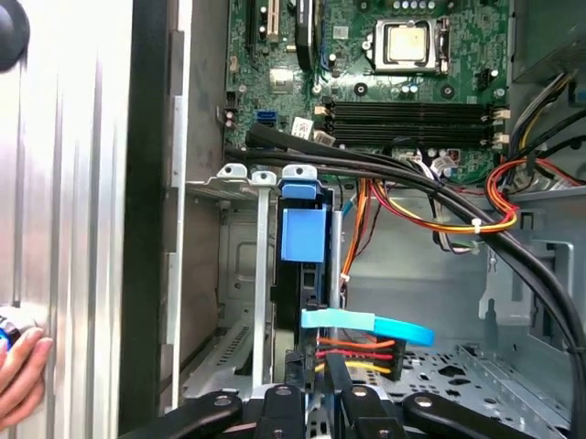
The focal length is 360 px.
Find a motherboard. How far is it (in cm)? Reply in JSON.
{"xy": [385, 77], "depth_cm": 32.0}
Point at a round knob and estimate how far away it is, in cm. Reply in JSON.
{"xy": [16, 25], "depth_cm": 35.0}
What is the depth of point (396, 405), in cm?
11.1
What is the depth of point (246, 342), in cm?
27.9
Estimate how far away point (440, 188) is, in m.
0.255
